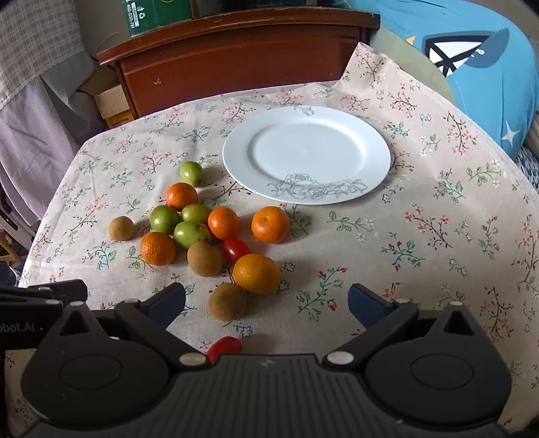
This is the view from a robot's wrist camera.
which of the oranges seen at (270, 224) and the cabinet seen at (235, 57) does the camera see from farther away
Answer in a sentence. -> The farther one is the cabinet.
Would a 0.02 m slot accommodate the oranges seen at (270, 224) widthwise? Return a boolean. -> false
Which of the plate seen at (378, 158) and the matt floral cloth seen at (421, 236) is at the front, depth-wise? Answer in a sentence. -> The matt floral cloth is in front.
